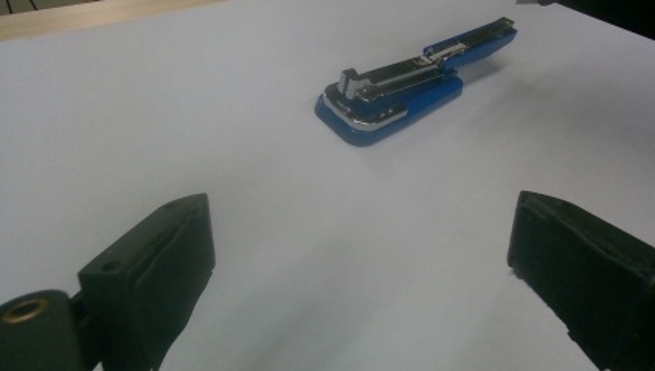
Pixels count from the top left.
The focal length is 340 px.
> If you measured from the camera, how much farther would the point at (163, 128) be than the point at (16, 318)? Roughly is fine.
174 mm
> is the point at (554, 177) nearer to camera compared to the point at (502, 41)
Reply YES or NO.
YES
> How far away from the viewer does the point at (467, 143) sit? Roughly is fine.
258 mm
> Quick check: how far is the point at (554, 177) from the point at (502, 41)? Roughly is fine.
144 mm
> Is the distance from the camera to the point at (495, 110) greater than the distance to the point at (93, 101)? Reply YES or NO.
YES
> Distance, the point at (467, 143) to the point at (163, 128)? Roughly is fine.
221 mm
